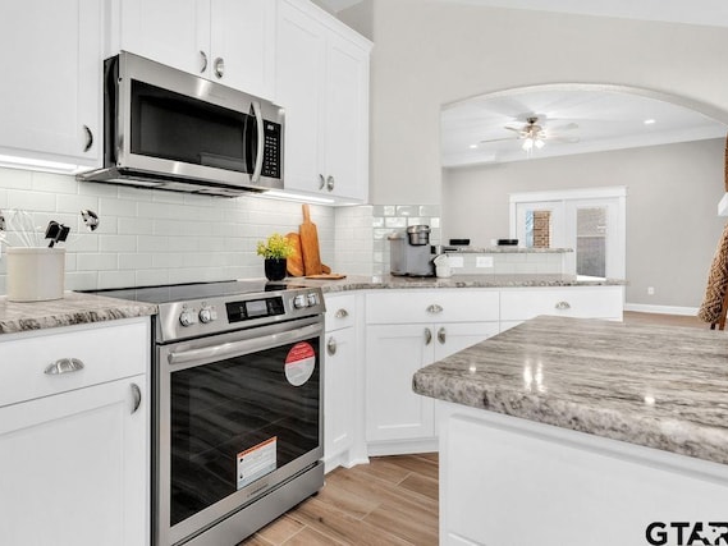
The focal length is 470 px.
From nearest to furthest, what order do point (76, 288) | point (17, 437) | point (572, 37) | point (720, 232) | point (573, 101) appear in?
1. point (17, 437)
2. point (76, 288)
3. point (572, 37)
4. point (573, 101)
5. point (720, 232)

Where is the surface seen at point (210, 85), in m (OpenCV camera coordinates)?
(-0.63, -0.77, 1.93)

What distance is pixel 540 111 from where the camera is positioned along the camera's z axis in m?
6.05

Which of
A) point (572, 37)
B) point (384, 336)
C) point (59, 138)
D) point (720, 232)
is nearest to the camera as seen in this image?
point (59, 138)

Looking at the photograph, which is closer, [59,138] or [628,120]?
[59,138]

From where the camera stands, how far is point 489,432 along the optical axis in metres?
0.69

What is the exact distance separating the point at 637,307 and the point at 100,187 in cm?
794

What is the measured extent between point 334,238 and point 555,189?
20.4ft

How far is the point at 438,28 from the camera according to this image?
10.3ft

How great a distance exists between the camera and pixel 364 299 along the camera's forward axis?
2.43 m

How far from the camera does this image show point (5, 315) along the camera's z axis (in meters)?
1.21

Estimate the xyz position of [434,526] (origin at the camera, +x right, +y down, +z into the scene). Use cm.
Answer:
(28, 102, 188)

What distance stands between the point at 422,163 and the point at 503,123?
4.12 metres

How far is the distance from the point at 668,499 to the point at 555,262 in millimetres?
2964

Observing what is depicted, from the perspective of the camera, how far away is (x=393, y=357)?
2.48 m

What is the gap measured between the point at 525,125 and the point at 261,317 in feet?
19.6

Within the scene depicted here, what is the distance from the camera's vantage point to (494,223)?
29.1 feet

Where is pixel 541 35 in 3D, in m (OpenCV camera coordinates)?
(1.24, -1.66, 3.26)

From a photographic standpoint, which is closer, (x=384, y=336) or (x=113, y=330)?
(x=113, y=330)

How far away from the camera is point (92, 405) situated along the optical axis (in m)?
1.31

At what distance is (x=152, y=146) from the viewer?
1.75 m

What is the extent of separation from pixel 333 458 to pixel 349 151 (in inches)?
68.5

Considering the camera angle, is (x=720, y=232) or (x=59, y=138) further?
(x=720, y=232)
